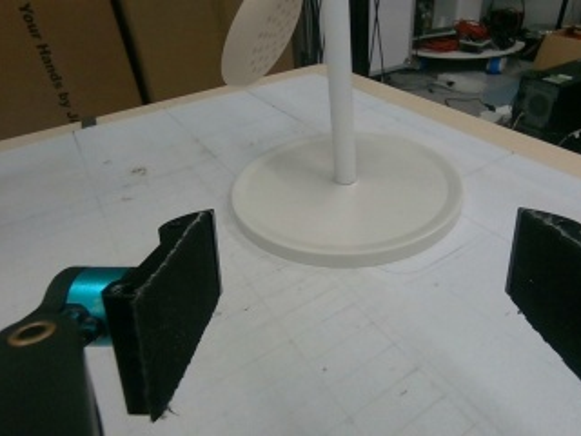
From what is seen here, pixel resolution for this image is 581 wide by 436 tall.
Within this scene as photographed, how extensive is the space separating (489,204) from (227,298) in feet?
0.753

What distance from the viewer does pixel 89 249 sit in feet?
1.095

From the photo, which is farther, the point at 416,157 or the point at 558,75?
the point at 558,75

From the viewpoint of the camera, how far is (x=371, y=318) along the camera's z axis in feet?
0.798

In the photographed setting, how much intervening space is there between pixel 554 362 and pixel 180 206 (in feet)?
1.023

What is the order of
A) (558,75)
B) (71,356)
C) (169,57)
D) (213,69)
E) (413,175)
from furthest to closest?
1. (213,69)
2. (169,57)
3. (558,75)
4. (413,175)
5. (71,356)

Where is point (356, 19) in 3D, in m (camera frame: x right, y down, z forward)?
(0.343, -1.022, 1.997)

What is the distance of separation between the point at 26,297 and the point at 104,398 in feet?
0.399

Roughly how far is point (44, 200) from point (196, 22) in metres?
1.701

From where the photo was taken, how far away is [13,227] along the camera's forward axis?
1.225ft

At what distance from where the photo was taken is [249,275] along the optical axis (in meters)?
0.288

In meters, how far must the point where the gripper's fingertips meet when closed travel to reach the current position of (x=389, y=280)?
0.169

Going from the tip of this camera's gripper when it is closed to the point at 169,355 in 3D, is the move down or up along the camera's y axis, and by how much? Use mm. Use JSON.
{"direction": "down", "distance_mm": 19}

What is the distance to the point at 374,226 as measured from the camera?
0.987 ft

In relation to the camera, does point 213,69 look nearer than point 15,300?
No

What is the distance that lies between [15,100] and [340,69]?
5.840ft

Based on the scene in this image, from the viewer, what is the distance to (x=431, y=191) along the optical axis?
331 mm

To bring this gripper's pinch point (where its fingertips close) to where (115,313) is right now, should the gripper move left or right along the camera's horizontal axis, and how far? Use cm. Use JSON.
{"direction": "left", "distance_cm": 4.6}

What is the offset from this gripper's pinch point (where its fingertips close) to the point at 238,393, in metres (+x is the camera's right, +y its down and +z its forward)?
(-0.045, 0.088, 0.103)

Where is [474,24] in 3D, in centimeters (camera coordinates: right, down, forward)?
(144.1, -151.2, 295.7)

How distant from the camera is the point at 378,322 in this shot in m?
0.240

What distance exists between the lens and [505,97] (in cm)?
249.0

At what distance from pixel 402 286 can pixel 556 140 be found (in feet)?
5.875

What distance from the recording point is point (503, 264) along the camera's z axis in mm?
267

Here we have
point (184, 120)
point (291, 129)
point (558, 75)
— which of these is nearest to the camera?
point (291, 129)

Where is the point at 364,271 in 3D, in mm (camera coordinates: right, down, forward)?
(53, 38, 277)
